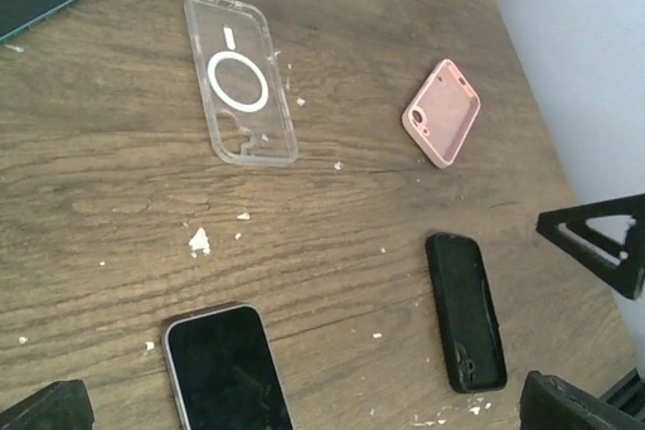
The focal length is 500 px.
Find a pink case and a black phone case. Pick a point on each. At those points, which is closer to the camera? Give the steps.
Pink case: pixel (439, 119), depth ≈ 56.3 cm
Black phone case: pixel (466, 317), depth ≈ 47.7 cm
Compare the depths: 47.7 < 56.3
Closer to the camera: black phone case
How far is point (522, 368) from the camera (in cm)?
51.1
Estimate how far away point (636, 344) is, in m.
0.724
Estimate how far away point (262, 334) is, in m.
0.337
